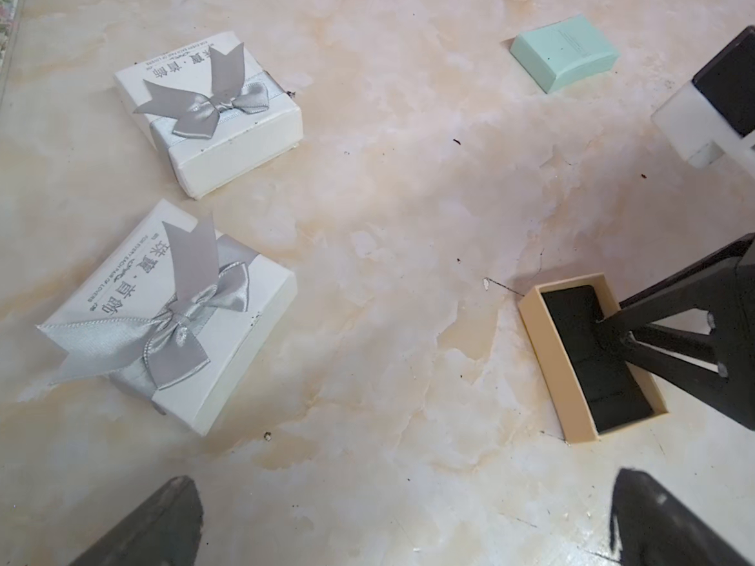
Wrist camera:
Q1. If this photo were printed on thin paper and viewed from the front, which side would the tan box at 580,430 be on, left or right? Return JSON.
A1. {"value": "right"}

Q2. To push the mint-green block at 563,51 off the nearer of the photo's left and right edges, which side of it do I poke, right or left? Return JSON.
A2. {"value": "left"}

